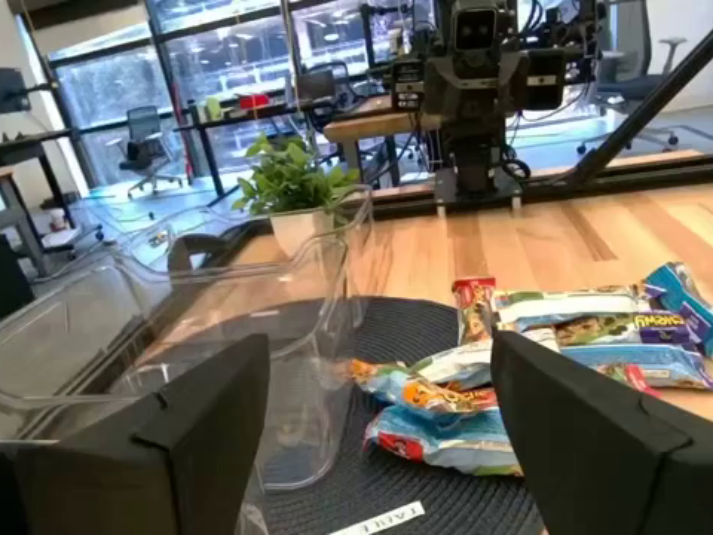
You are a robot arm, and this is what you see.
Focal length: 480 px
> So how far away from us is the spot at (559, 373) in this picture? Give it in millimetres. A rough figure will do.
Measured from the camera, the spot at (559, 373) is 82 mm away.
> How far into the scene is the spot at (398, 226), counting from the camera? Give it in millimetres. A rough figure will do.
The camera sees the spot at (398, 226) at a depth of 723 mm.
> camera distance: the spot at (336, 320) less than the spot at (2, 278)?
yes
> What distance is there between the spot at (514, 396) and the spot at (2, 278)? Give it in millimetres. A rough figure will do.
The estimated distance from the spot at (2, 278) to the spot at (514, 396) is 3547 mm.
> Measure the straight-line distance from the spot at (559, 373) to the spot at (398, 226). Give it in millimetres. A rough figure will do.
The actual distance between the spot at (559, 373) and the spot at (398, 226) is close to 646 mm.
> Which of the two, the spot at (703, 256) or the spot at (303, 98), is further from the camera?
As for the spot at (703, 256) and the spot at (303, 98), the farther away is the spot at (303, 98).
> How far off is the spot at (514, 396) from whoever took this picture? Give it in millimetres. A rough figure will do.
Looking through the camera, the spot at (514, 396) is about 94 mm away.
